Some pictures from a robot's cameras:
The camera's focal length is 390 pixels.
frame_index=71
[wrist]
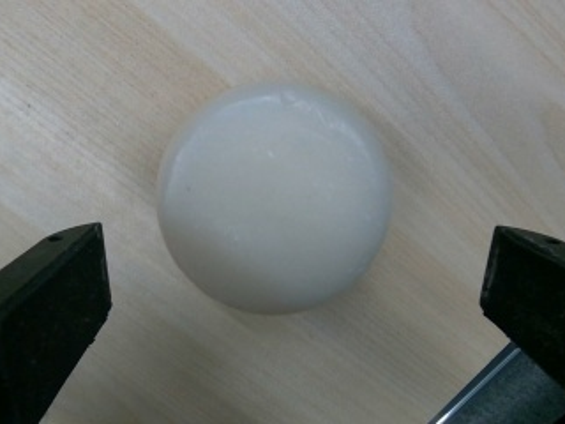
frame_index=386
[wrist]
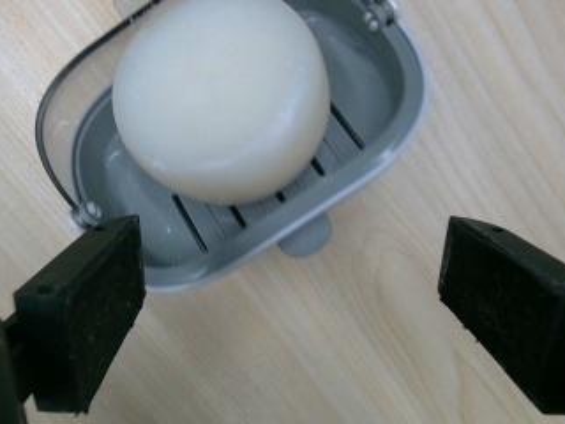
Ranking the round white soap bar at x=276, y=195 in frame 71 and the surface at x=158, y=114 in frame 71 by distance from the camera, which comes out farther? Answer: The surface at x=158, y=114 in frame 71, it's more distant.
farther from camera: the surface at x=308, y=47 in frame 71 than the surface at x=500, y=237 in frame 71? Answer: Yep.
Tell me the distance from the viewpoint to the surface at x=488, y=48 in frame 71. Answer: It's about 134 millimetres away.
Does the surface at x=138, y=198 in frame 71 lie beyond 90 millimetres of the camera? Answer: Yep.
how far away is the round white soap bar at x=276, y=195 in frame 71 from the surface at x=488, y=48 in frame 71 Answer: I get 94 millimetres.
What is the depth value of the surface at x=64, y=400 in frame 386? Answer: That's 64 millimetres.
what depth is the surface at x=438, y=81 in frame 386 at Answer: It's roughly 182 millimetres from the lens.
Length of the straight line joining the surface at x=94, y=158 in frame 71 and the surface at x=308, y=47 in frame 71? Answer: Estimated: 81 millimetres.
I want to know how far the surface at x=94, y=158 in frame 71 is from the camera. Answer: The camera is 127 millimetres from the surface at x=94, y=158 in frame 71.
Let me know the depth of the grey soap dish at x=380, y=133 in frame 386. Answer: That's 169 millimetres.
